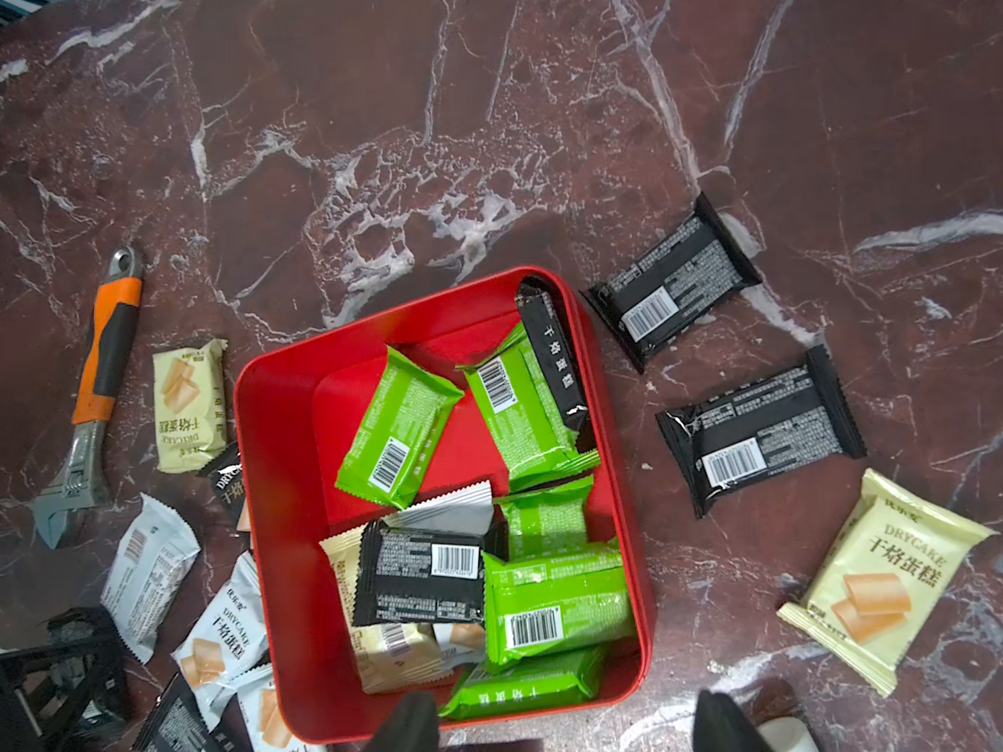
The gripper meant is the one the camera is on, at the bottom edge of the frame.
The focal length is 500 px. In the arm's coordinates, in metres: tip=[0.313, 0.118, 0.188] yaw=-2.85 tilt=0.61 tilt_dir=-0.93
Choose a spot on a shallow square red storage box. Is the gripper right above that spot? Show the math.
Shallow square red storage box: at (276, 534)
Spot straight below the gripper: (631, 591)
Offset right in the image ≈ -0.189 m
Offset up in the image ≈ 0.017 m
Image right, in the arm's axes = (cos(yaw), sin(yaw)) = (cos(-2.85), sin(-2.85)) = (-0.958, -0.287)
Image up, in the arm's axes = (-sin(yaw), cos(yaw)) = (0.287, -0.958)
Move = offset right * image right + offset up * image up = -0.189 * (-0.958, -0.287) + 0.017 * (0.287, -0.958) = (0.186, 0.038) m
Goal = tip + move = (0.313, 0.118) + (0.186, 0.038) = (0.499, 0.156) m
Distance to move = sqrt(0.186^2 + 0.038^2) = 0.190 m
Lined up (within 0.02 m)? 0.190 >= 0.02, so no
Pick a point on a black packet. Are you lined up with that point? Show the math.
Black packet: at (419, 573)
Spot straight below the gripper: (631, 591)
Offset right in the image ≈ -0.112 m
Offset up in the image ≈ -0.001 m
Image right, in the arm's axes = (cos(yaw), sin(yaw)) = (cos(-2.85), sin(-2.85)) = (-0.958, -0.287)
Image up, in the arm's axes = (-sin(yaw), cos(yaw)) = (0.287, -0.958)
Move = offset right * image right + offset up * image up = -0.112 * (-0.958, -0.287) + (-0.001) * (0.287, -0.958) = (0.107, 0.033) m
Goal = tip + move = (0.313, 0.118) + (0.107, 0.033) = (0.420, 0.151) m
Distance to move = sqrt(0.107^2 + 0.033^2) = 0.112 m
Lined up (within 0.02 m)? 0.112 >= 0.02, so no
